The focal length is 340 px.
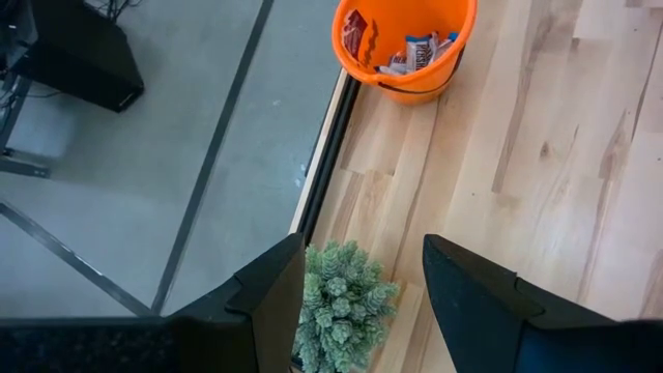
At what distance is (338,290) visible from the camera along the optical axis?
359 millimetres

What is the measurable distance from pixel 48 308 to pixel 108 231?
2.240ft

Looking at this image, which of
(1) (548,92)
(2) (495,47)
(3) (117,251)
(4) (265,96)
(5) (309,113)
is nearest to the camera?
(1) (548,92)

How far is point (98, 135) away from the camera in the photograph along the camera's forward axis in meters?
2.21

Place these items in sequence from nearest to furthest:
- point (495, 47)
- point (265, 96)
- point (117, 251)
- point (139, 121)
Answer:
point (495, 47), point (265, 96), point (117, 251), point (139, 121)

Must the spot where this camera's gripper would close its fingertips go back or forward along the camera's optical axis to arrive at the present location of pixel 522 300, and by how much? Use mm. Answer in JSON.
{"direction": "back", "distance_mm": 45}

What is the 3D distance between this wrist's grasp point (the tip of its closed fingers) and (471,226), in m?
0.38

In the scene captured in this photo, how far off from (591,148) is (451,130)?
0.547 feet

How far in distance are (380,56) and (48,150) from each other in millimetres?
2872

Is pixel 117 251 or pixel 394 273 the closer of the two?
pixel 394 273

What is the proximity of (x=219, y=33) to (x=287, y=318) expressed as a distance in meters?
2.18

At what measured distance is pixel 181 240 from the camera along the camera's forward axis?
1.76m

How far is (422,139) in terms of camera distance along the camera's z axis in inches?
19.26

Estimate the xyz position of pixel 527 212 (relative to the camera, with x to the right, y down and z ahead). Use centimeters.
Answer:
(24.3, 2.9, 41.9)

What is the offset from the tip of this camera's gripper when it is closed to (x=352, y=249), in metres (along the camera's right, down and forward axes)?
(0.013, 0.055, 0.312)

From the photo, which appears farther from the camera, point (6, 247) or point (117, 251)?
point (6, 247)

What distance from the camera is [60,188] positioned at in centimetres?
228.0

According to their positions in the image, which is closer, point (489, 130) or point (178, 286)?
point (489, 130)

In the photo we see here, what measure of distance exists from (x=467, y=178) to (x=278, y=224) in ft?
3.87

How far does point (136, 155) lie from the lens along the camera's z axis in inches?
79.88

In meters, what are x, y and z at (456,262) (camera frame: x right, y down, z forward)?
(0.030, 0.018, 0.084)

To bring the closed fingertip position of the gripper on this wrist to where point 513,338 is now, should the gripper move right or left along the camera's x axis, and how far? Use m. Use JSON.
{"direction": "right", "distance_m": 0.023}

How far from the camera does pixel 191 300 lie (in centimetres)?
166.2

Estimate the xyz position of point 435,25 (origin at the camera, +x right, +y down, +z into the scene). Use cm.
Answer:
(14.2, -23.1, 46.9)

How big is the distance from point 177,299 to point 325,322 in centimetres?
161.5

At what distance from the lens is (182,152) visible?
1874 mm

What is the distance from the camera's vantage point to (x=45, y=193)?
2347mm
